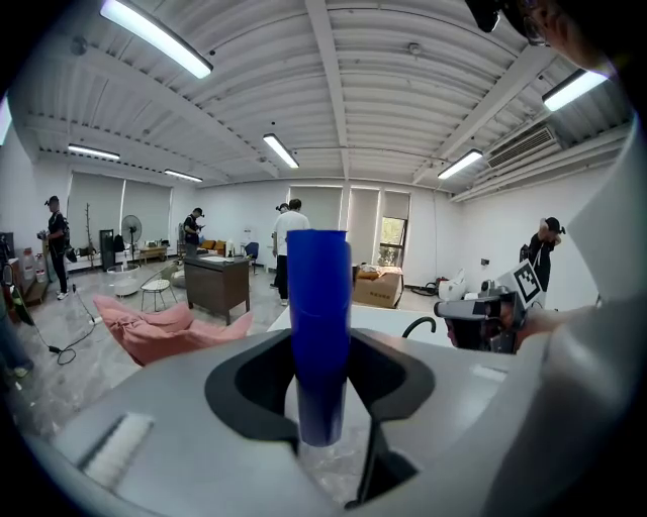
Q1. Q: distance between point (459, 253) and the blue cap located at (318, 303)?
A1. approx 508.5 cm

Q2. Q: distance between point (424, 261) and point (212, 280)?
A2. approx 460.4 cm

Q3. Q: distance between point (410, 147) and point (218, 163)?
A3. approx 442.4 cm

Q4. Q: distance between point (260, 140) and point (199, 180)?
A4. approx 236.2 cm

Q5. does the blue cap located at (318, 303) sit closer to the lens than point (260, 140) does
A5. Yes.

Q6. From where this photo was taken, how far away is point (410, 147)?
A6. About 217.7 cm.

